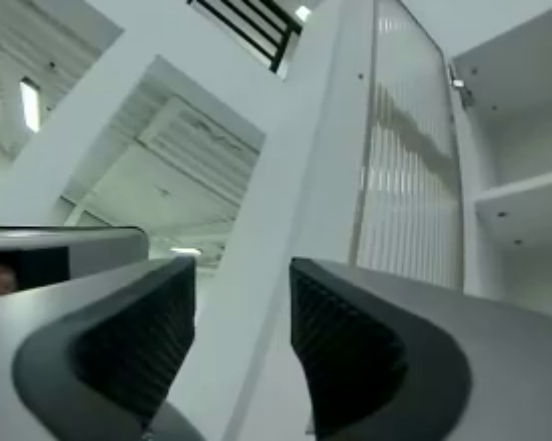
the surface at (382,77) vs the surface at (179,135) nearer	the surface at (382,77)
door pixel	(398,143)
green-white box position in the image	no green-white box in this image
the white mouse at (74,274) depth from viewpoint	no white mouse in view
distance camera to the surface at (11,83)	2.4 m
